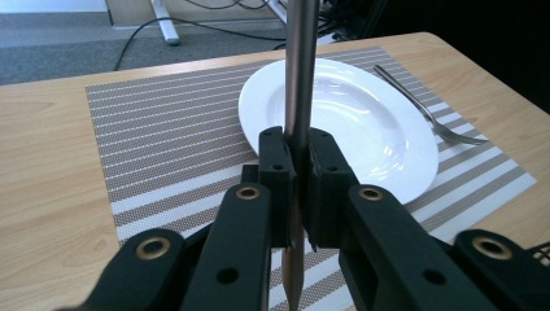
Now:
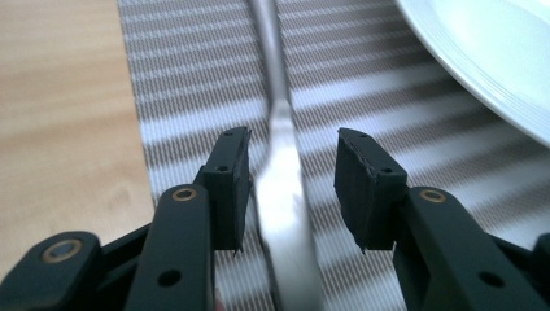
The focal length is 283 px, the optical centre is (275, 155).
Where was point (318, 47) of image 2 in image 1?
[214, 149]
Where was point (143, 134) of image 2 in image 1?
[113, 209]
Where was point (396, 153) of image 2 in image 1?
hidden
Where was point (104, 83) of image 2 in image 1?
[89, 183]
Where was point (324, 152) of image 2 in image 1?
[215, 208]
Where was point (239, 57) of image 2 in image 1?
[167, 160]
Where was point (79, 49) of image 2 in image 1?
[73, 165]
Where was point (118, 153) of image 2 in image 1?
[99, 220]
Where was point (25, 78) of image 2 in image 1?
[42, 185]
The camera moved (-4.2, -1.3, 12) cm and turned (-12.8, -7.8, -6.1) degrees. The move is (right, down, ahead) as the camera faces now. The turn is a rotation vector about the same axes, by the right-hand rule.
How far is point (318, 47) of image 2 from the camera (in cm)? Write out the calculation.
Match in image 1: (214, 149)
Lens distortion: small
With the camera's turn undone = (214, 149) rotated by (12.8, 7.8, 6.1) degrees = (257, 81)
Parallax in x = 257 − 318 = -61 px
Pixels from centre = 257 − 275 = -18 px
Depth = (focal length × move right − pixels from centre × move ahead) / parallax = (283 × (-4.2) − (-18) × 12) / (-61) = (-1188.6 − (-216)) / (-61) = -972.6 / (-61) = 15.9 cm
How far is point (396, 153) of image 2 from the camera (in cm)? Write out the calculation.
Match in image 1: hidden, so can't triangulate
Estimated depth ≈ 13.2 cm
